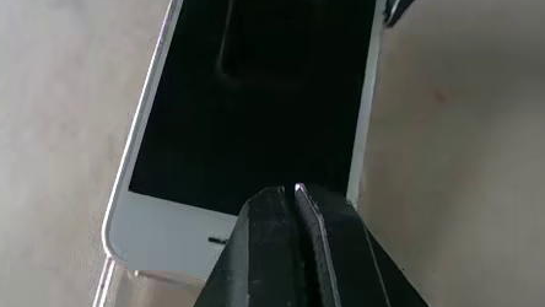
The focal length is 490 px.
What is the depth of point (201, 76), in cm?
11.9
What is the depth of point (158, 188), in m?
0.112
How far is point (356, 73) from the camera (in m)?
0.122
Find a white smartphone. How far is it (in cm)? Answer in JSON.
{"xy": [258, 92], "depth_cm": 11.7}
